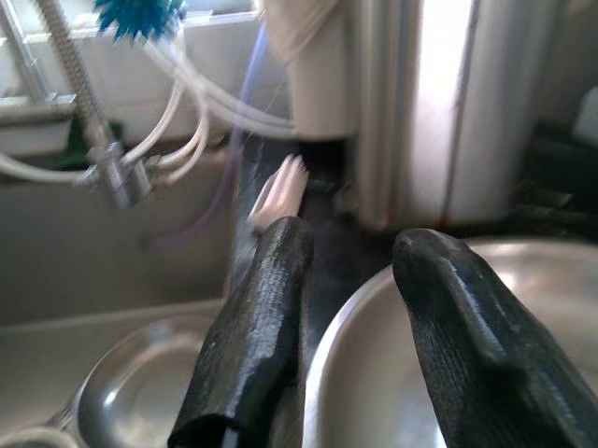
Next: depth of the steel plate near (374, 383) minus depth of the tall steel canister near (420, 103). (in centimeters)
about -5.7 cm
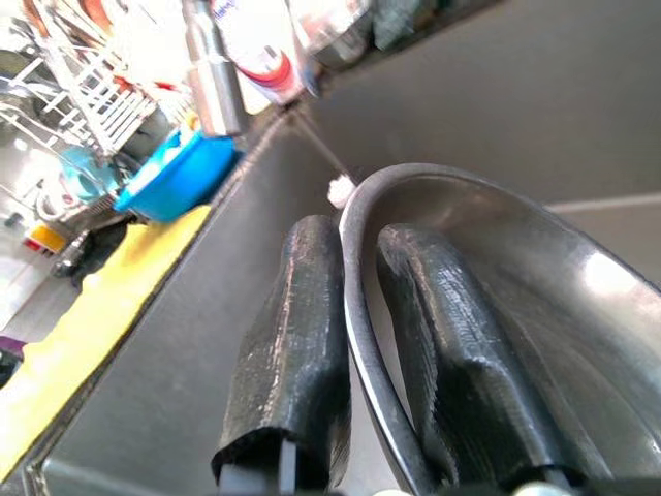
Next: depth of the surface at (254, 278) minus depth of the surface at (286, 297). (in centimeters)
about 35.1 cm
